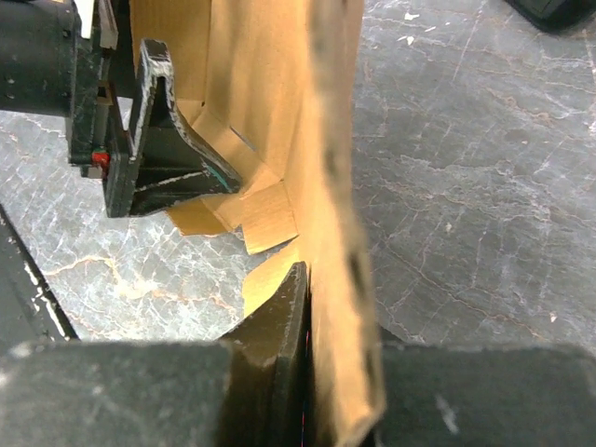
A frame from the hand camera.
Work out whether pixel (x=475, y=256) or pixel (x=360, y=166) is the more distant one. pixel (x=360, y=166)
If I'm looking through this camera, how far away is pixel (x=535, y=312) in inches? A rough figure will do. 8 in
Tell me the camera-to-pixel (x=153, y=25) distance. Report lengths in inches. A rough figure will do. 10 in
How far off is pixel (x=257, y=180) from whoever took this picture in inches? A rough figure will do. 12 in
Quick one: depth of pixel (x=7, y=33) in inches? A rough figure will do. 7 in
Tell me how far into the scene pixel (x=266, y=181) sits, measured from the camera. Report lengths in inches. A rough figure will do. 11 in
